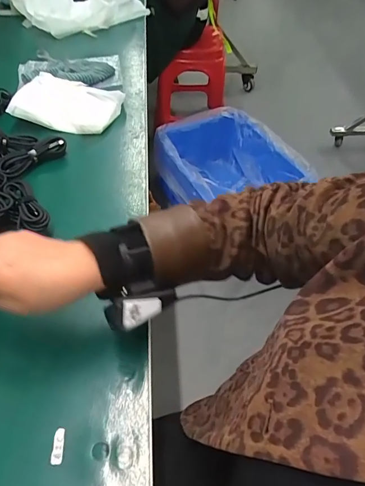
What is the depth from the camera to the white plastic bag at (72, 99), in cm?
65.3
